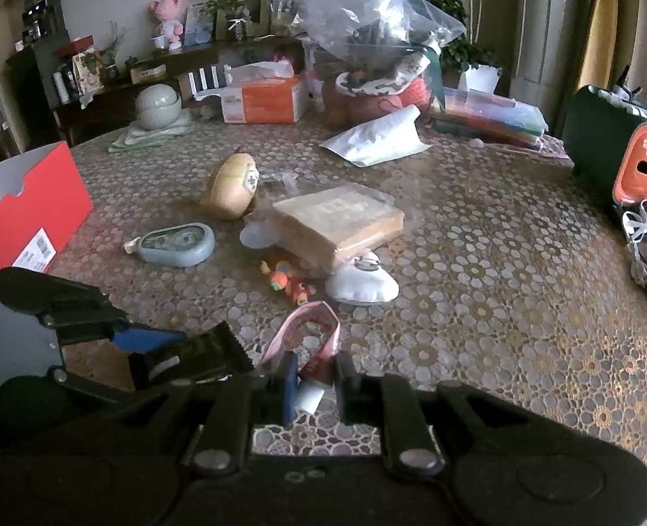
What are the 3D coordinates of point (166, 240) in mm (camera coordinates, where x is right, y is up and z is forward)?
(-152, 23, 317)

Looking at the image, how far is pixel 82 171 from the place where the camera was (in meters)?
0.503

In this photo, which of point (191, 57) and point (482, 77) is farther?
point (191, 57)

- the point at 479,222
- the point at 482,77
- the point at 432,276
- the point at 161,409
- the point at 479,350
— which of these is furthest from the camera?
the point at 482,77

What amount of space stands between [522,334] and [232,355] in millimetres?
219

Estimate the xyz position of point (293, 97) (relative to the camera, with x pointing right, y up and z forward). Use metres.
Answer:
(-0.046, 0.261, 0.509)

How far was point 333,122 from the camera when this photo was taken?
1.720 ft

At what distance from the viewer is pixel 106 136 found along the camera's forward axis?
0.619m

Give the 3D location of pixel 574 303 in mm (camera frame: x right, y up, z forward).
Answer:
(229, -35, 257)

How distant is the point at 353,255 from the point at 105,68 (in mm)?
2561

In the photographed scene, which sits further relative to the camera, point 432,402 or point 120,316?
point 120,316

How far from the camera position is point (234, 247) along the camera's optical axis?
32.4cm

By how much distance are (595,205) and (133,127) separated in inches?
31.30

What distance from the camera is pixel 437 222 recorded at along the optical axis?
1.123 ft

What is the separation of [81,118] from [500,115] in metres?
2.506

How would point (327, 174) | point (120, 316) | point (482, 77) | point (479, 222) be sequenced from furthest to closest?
point (482, 77)
point (327, 174)
point (479, 222)
point (120, 316)

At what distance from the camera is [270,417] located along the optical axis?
9.0 cm

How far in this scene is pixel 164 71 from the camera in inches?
65.94

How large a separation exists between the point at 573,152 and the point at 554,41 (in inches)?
48.35

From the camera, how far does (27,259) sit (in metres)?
0.280

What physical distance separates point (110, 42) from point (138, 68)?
570mm

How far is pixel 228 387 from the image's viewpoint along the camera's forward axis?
8.2cm

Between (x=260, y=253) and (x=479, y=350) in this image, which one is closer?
(x=479, y=350)
